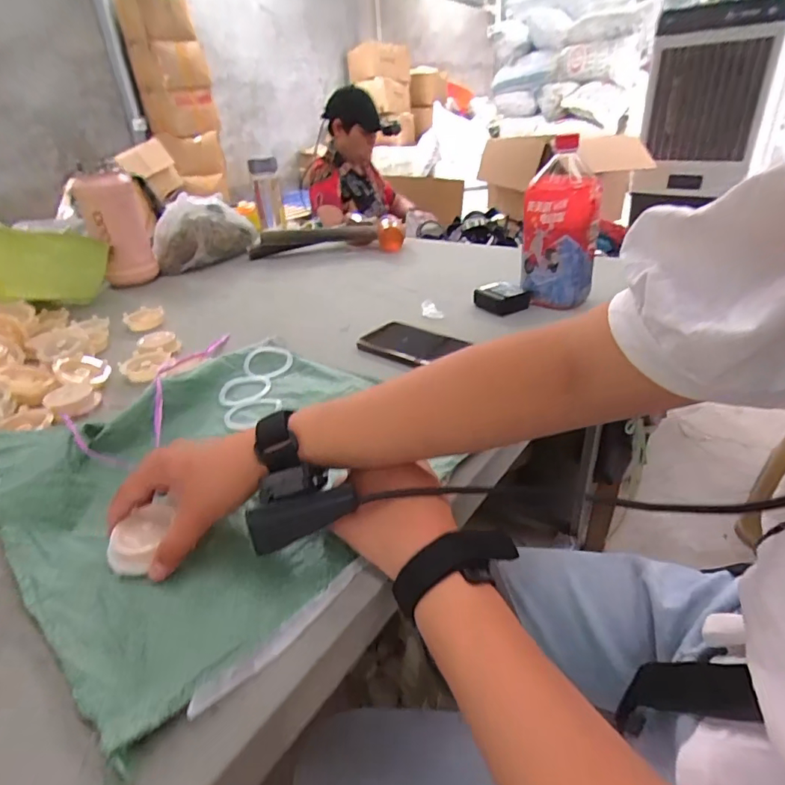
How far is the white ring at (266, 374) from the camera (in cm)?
61.3
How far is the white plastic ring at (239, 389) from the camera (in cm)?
56.5
